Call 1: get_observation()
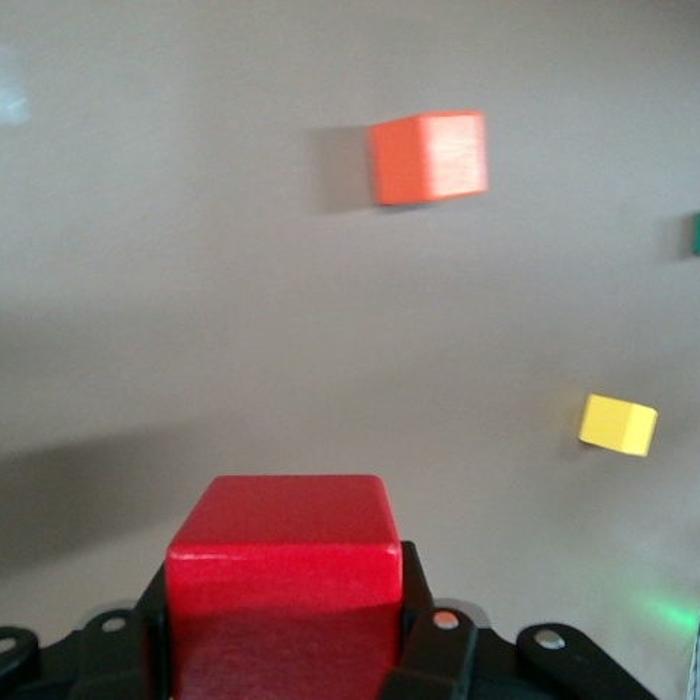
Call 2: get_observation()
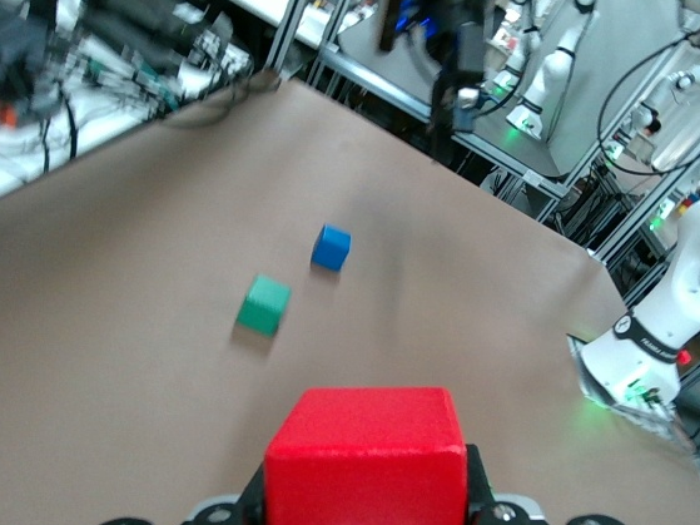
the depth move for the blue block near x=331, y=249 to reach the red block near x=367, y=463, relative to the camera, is closer
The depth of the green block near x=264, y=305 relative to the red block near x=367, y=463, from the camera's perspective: farther.
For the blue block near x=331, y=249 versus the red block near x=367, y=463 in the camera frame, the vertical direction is up.
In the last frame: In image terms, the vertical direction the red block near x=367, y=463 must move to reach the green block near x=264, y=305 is up.
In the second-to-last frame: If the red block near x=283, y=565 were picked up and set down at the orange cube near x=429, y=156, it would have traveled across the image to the right.
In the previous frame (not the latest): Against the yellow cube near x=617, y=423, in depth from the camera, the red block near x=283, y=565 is closer.
